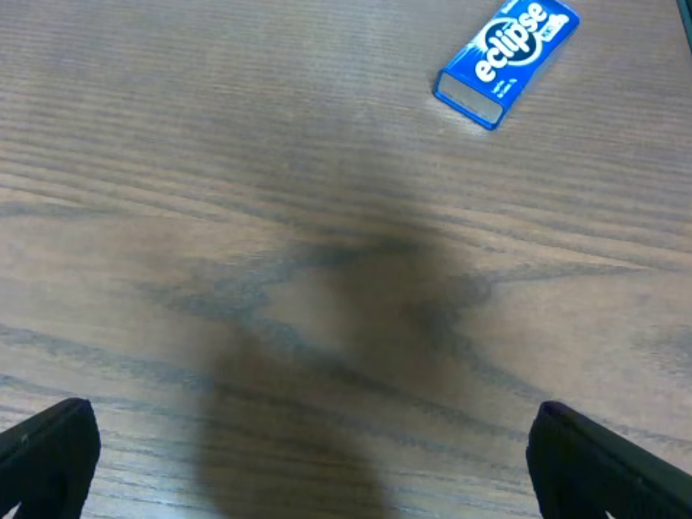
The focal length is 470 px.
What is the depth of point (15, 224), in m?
0.222
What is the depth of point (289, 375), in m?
0.197
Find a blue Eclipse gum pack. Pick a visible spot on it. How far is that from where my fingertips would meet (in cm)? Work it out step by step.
Where the fingertips would meet: at (305, 426), depth ≈ 9.5 cm
Blue Eclipse gum pack: at (481, 83), depth ≈ 22.6 cm
Ahead = object depth - fingertip depth = 22.6 - 9.5 = 13.1 cm
Right of the fingertips ≈ 8.4 cm
Down from the fingertips ≈ -12.0 cm
Total distance = √(ahead² + right² + down²) = √(13.1² + 8.4² + (-12.0)²) = 19.7 cm
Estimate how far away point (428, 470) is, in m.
0.183
